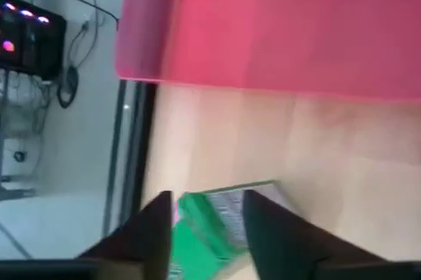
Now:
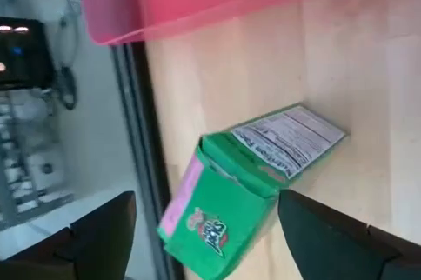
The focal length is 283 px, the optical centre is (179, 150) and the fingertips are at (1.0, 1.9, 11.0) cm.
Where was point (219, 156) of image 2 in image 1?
[195, 213]
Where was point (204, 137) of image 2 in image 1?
[187, 193]
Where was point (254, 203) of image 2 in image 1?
[210, 260]
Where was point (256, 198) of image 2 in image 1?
[212, 257]
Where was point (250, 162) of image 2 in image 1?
[217, 225]
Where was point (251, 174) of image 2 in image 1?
[215, 235]
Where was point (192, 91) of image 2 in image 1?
[186, 138]
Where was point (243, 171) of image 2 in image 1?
[210, 231]
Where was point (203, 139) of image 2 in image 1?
[186, 194]
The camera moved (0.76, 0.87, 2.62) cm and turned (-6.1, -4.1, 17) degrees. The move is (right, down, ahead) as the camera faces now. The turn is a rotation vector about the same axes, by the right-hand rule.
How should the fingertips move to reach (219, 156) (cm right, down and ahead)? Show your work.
Match in image 1: (195, 213)
Lens distortion: small
With the camera's turn undone = (195, 213) rotated by (6.1, 4.1, -17) degrees = (228, 173)
Parallax in y = 173 - 156 = 17 px
Pixels from centre = 173 - 150 = 23 px
Depth = (focal length * move down - pixels from centre * move ahead) / parallax = (283 * 0.87 - 23 * 2.62) / 17 = (246.21 - 60.26) / 17 = 185.95 / 17 = 10.9 cm
Right of the camera = (x - centre x) * depth / focal length = (219 - 179) * 10.9 / 283 = 1.5 cm
Down from the camera = (y - centre y) * depth / focal length = (156 - 150) * 10.9 / 283 = 0.2 cm
Offset = (right, down, depth) - fingertips = (1.5, 0.2, 10.9) - (1.0, 1.9, 11.0) = (0.5, -1.7, -0.1) cm
If I closed now, would that point be between the fingertips? maybe
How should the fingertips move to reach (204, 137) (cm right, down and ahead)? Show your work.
Match in image 1: (187, 193)
Lens distortion: small
With the camera's turn undone = (187, 193) rotated by (6.1, 4.1, -17) degrees = (215, 156)
Parallax in y = 156 - 137 = 19 px
Pixels from centre = 156 - 150 = 6 px
Depth = (focal length * move down - pixels from centre * move ahead) / parallax = (283 * 0.87 - 6 * 2.62) / 19 = (246.21 - 15.72) / 19 = 230.49 / 19 = 12.1 cm
Right of the camera = (x - centre x) * depth / focal length = (204 - 179) * 12.1 / 283 = 1.1 cm
Down from the camera = (y - centre y) * depth / focal length = (137 - 150) * 12.1 / 283 = -0.6 cm
Offset = (right, down, depth) - fingertips = (1.1, -0.6, 12.1) - (1.0, 1.9, 11.0) = (0.1, -2.5, 1.1) cm
If I closed now, would that point be between the fingertips? no
